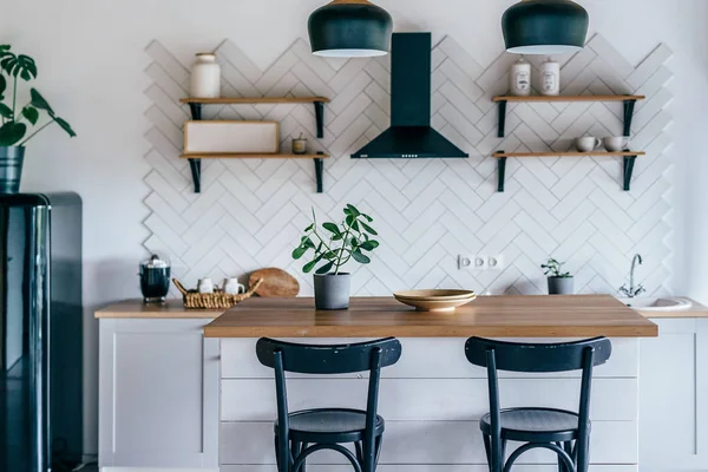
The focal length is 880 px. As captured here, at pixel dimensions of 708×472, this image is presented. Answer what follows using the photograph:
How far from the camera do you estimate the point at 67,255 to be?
4992mm

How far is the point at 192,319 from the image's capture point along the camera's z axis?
4770 mm

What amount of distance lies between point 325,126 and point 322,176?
293mm

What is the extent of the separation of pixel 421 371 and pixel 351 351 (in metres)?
0.49

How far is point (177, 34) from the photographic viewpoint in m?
5.23

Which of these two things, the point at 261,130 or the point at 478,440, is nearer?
the point at 478,440

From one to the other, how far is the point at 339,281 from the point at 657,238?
2487 millimetres

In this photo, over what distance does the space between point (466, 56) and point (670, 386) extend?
217 centimetres

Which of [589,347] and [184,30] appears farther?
[184,30]

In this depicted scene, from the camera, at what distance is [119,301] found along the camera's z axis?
5234mm

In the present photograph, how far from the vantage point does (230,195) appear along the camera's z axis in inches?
207

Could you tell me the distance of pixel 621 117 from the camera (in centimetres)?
516

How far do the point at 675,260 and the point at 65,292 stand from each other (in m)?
3.51

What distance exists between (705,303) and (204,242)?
296 centimetres

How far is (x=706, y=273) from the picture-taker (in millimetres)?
5184

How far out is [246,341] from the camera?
3.31 metres

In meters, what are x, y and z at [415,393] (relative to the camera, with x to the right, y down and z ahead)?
(0.23, 0.59, 3.33)

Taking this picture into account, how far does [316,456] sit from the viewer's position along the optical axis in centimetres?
337

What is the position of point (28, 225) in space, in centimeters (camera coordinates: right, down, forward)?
(-162, -5, 440)

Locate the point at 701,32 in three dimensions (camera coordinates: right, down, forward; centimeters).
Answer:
(202, -119, 515)

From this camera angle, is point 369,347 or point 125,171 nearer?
point 369,347
